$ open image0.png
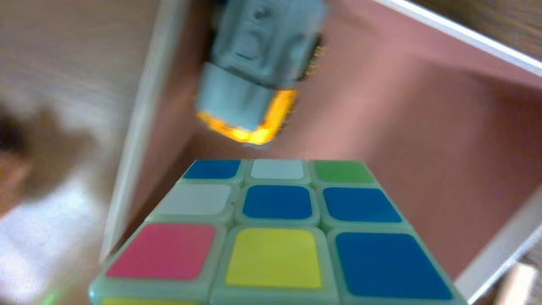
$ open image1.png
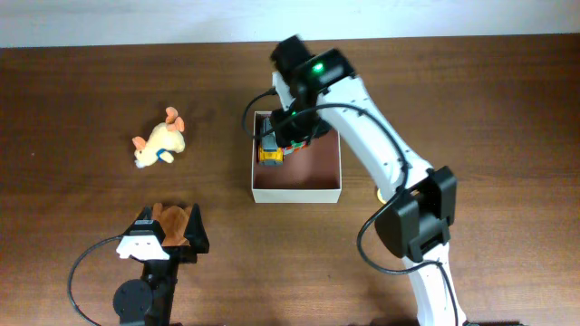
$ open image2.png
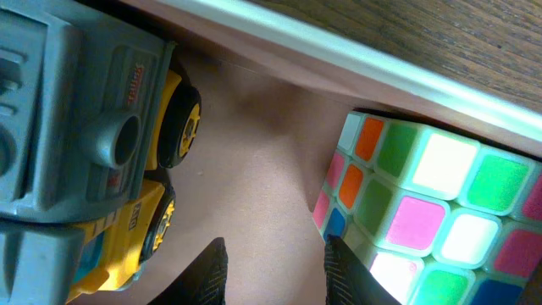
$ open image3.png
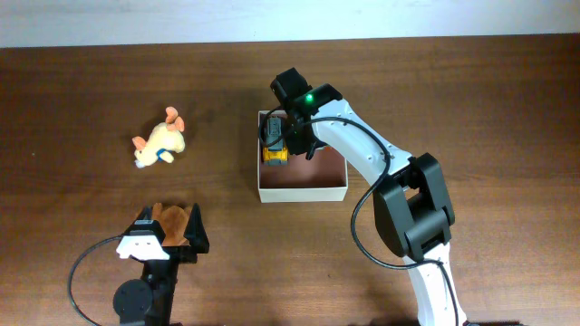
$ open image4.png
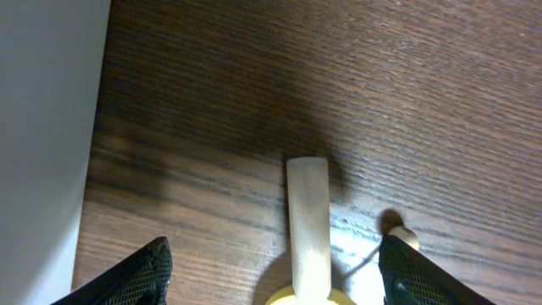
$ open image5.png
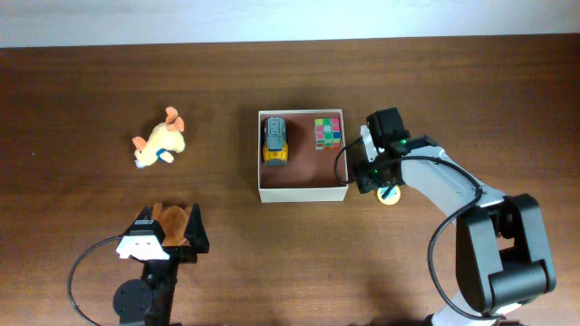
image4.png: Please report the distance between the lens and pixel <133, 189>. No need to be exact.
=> Pixel <133, 189> has a depth from the camera of 11 cm.
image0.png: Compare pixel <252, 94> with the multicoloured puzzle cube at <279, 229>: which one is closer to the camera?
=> When pixel <252, 94> and the multicoloured puzzle cube at <279, 229> are compared by distance to the camera, the closer is the multicoloured puzzle cube at <279, 229>.
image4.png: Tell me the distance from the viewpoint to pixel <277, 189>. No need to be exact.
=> The estimated depth of pixel <277, 189> from the camera is 11 cm.
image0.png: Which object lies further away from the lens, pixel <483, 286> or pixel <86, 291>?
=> Given pixel <483, 286> and pixel <86, 291>, the farther one from the lens is pixel <86, 291>.
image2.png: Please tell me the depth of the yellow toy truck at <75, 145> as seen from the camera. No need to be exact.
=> The yellow toy truck at <75, 145> appears at a camera distance of 6 cm.
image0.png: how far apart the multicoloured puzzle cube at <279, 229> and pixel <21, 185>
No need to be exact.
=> The Euclidean distance from the multicoloured puzzle cube at <279, 229> to pixel <21, 185> measures 33 cm.
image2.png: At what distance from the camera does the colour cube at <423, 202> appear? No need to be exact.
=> The camera sees the colour cube at <423, 202> at a depth of 8 cm.
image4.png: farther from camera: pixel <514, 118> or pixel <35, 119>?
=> Out of pixel <514, 118> and pixel <35, 119>, the one further from the camera is pixel <514, 118>.
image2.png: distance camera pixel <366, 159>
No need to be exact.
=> The image puts pixel <366, 159> at a depth of 10 cm.
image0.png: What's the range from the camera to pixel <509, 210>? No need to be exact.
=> The camera depth at pixel <509, 210> is 15 cm.
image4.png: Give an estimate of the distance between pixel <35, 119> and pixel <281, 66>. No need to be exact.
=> The direct distance between pixel <35, 119> and pixel <281, 66> works out to 8 cm.
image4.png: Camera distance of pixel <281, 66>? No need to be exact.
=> The depth of pixel <281, 66> is 10 cm.
